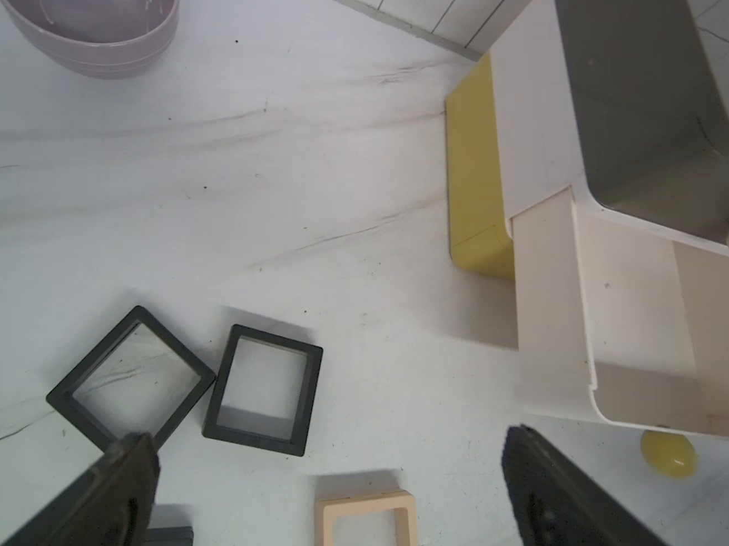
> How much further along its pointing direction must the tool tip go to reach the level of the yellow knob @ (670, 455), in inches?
6.0 in
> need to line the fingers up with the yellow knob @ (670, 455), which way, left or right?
right
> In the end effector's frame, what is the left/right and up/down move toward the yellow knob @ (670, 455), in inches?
right: 12.4 in / down: 9.1 in
